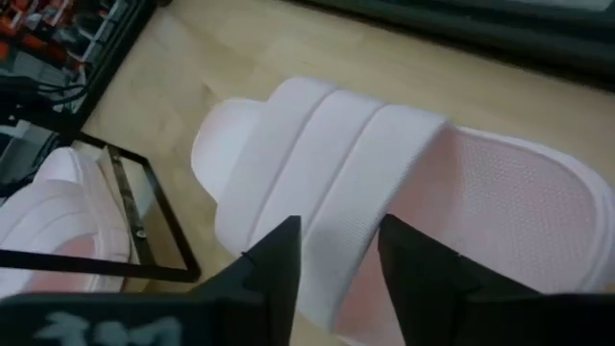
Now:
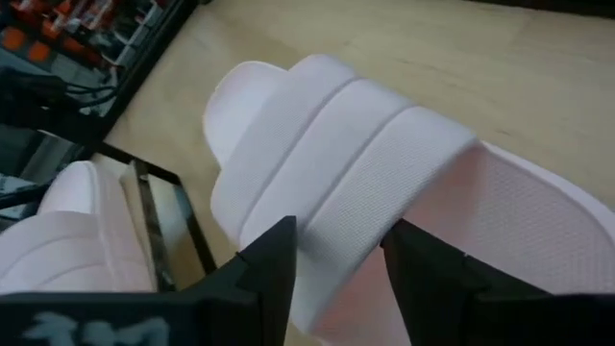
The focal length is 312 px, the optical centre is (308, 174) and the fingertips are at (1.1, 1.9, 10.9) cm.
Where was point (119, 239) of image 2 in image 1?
[100, 201]
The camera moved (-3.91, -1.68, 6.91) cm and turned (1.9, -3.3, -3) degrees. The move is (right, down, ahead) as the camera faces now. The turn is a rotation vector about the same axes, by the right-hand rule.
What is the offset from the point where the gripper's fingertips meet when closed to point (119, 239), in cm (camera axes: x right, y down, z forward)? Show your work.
Match in image 1: (100, 201)
Lens distortion: small
Without the rotation = (100, 201) rotated by (-1.9, 3.3, 3) degrees = (123, 200)
Shift in y = 200 - 239 = -39 px
Pixels from centre = 200 - 174 = 26 px
Depth = (focal length * move down - pixels from centre * move ahead) / shift = (312 * (-1.68) - 26 * 6.91) / (-39) = (-524.16 - 179.66) / (-39) = -703.82 / (-39) = 18.0 cm
Right of the camera = (x - centre x) * depth / focal length = (119 - 308) * 18.0 / 312 = -10.9 cm
Down from the camera = (y - centre y) * depth / focal length = (239 - 174) * 18.0 / 312 = 3.8 cm
Offset = (right, down, depth) - fingertips = (-10.9, 3.8, 18.0) - (1.1, 1.9, 10.9) = (-12.0, 1.9, 7.1) cm
Would the fingertips close on that exact spot? no
